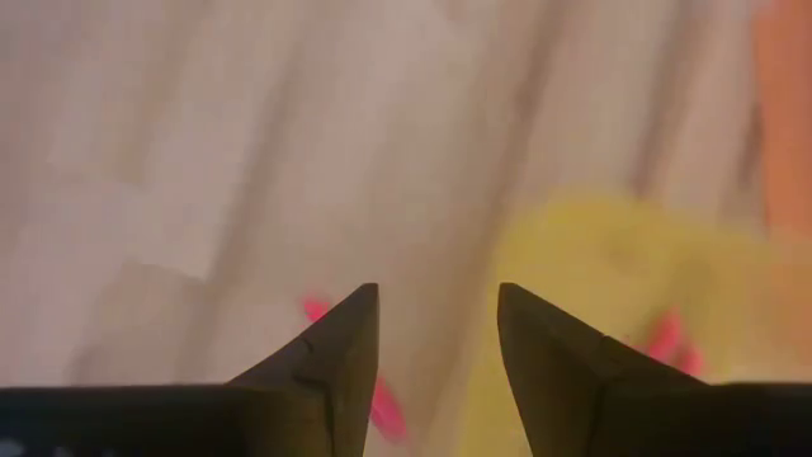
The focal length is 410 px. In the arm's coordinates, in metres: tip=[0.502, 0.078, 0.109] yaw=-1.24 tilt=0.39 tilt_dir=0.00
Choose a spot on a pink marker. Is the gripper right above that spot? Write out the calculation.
Pink marker: at (385, 409)
Spot straight below the gripper: (393, 266)
Offset right in the picture: about -0.004 m
Offset up in the picture: about -0.078 m
Picture right, in the arm's axes = (cos(yaw), sin(yaw)) = (cos(-1.24), sin(-1.24)) = (0.325, -0.946)
Picture up, in the arm's axes = (-sin(yaw), cos(yaw)) = (0.946, 0.325)
Move = offset right * picture right + offset up * picture up = -0.004 * (0.325, -0.946) + (-0.078) * (0.946, 0.325) = (-0.075, -0.022) m
New position = tip + move = (0.502, 0.078) + (-0.075, -0.022) = (0.427, 0.056) m
Length of the move = sqrt((-0.075)^2 + (-0.022)^2) = 0.078 m
Lined up (within 0.02 m)? 0.078 >= 0.02, so no
